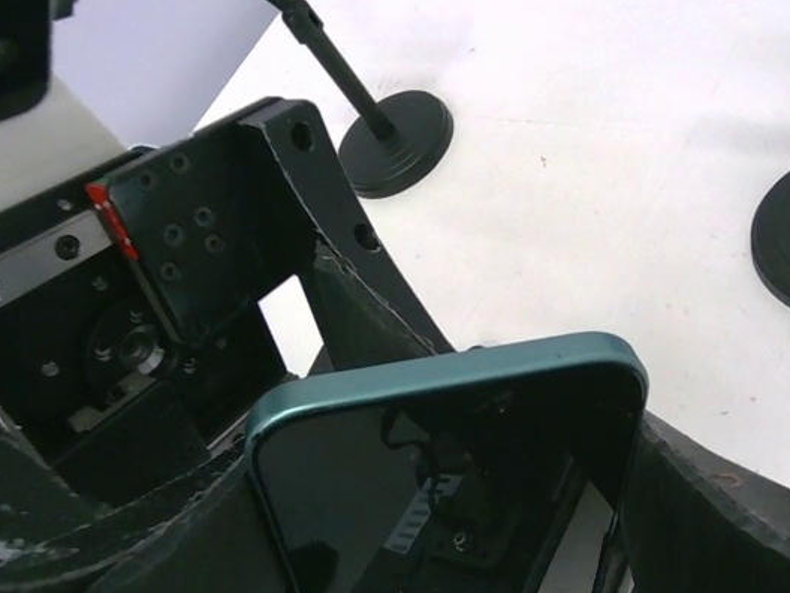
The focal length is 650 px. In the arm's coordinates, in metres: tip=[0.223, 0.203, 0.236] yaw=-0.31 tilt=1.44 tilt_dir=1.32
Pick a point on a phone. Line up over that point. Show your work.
Phone: at (424, 457)
Where the gripper would land: (657, 585)
Gap right in the image ≈ 0.009 m (measured in the arm's xy plane; from this camera angle, the point appears left of the landing spot)
Gap up in the image ≈ -0.021 m (measured in the arm's xy plane; from this camera angle, the point appears above the landing spot)
Image right, in the arm's axes = (cos(yaw), sin(yaw)) = (cos(-0.31), sin(-0.31)) = (0.952, -0.305)
Image up, in the arm's axes = (-sin(yaw), cos(yaw)) = (0.305, 0.952)
Move = gap right · image right + gap up · image up = 0.009 · (0.952, -0.305) + (-0.021) · (0.305, 0.952) = (0.002, -0.023) m
Target = tip + move = (0.223, 0.203) + (0.002, -0.023) = (0.225, 0.180) m
Length of the move = √(0.002² + (-0.023)²) = 0.023 m
Lined up before moving (within 0.02 m)? 0.023 ≥ 0.02, so no
